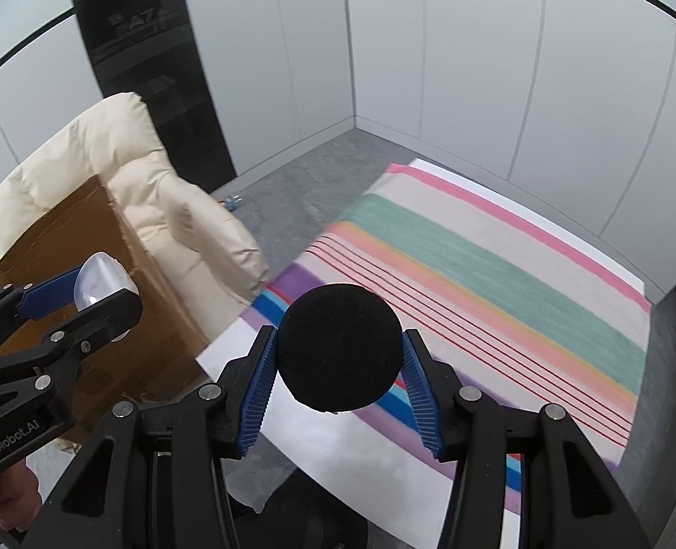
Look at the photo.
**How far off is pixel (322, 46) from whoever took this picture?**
~106.9 centimeters

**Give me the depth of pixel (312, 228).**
~110.6 centimeters

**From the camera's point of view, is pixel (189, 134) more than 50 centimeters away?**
yes

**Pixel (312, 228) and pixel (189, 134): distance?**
~60.1 centimeters

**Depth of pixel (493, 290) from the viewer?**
~37.6 centimeters

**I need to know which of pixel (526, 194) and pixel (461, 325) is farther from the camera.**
pixel (526, 194)

